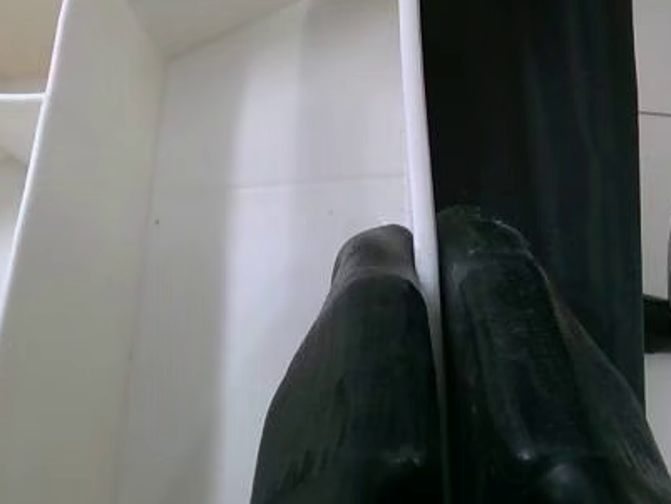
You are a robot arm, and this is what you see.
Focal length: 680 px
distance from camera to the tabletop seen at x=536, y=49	155 mm
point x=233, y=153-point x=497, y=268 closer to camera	point x=497, y=268
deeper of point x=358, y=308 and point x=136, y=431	point x=136, y=431
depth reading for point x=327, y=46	164 mm
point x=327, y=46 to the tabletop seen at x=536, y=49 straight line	50 mm
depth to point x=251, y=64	167 mm
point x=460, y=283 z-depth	74 mm
